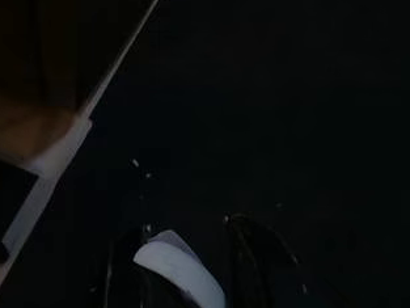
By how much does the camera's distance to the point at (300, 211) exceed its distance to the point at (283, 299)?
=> 28.9 inches
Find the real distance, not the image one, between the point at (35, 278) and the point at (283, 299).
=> 26.2 inches
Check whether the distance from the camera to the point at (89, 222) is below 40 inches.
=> Yes
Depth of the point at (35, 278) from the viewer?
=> 26.9 inches
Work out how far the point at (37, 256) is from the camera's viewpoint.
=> 27.5 inches
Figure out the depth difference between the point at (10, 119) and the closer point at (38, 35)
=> 6.1 inches
